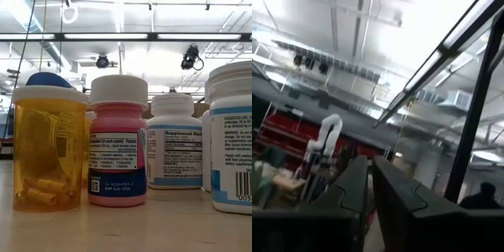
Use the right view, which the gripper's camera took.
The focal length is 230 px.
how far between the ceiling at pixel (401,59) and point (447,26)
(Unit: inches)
41.6 inches.

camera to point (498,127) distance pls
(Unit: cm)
475.9 centimetres.

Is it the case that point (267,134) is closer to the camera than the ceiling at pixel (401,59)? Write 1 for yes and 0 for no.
0

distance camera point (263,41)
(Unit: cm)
416.5 centimetres.

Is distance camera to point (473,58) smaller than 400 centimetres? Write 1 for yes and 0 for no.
1

